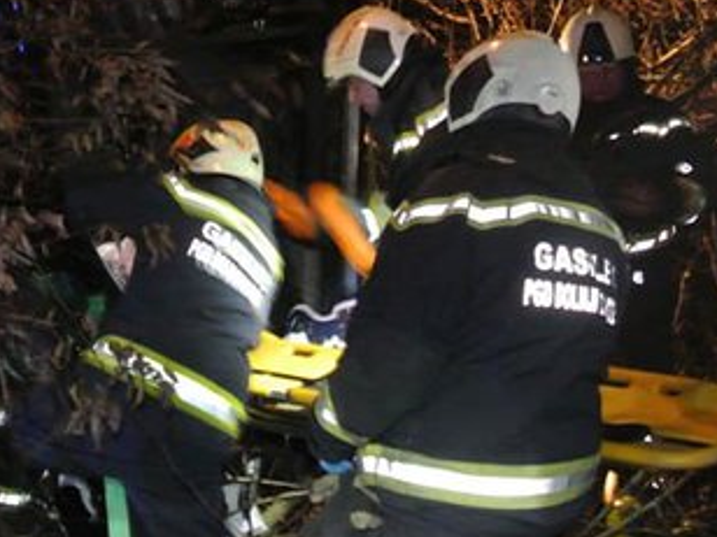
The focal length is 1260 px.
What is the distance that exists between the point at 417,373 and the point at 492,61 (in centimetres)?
82

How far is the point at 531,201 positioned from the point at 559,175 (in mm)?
139

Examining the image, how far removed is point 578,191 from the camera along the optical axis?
3.07 m

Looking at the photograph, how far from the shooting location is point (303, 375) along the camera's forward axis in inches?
161

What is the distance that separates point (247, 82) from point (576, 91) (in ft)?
4.46

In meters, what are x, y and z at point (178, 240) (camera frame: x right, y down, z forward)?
(-0.51, -0.08, 3.53)

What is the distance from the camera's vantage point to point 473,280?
2.95m

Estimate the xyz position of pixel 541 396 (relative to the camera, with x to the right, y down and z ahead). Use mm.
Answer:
(415, 291, 2991)

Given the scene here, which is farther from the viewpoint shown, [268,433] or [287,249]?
[287,249]

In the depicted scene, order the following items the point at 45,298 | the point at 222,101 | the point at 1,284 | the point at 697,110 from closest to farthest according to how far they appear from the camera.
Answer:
the point at 1,284
the point at 45,298
the point at 222,101
the point at 697,110

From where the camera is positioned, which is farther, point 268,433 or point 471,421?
point 268,433

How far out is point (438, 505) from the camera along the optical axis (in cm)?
305

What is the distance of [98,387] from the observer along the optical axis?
3.40 metres

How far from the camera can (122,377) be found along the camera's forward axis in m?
3.43

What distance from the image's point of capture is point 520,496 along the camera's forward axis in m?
3.02

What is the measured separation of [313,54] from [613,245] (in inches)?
147

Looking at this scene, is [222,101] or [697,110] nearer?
[222,101]

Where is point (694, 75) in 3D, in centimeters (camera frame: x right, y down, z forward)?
(276, -160, 1071)

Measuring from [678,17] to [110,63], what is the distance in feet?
39.9

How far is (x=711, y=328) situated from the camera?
8621 mm

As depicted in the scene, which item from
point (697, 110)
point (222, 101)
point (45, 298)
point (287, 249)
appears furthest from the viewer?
point (697, 110)

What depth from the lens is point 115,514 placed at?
3664 mm

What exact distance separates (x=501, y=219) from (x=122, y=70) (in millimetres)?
1001
